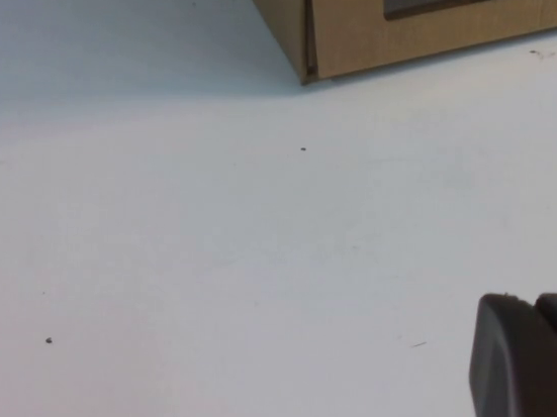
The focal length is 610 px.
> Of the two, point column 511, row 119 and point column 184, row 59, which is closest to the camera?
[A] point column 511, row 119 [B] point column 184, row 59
A
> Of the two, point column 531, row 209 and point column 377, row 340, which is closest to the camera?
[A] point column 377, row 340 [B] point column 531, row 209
A
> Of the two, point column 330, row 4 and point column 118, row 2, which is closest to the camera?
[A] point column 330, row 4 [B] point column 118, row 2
A
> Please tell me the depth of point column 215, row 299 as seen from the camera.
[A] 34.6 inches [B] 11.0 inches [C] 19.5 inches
B
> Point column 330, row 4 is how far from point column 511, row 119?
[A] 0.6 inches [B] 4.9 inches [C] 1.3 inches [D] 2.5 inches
B
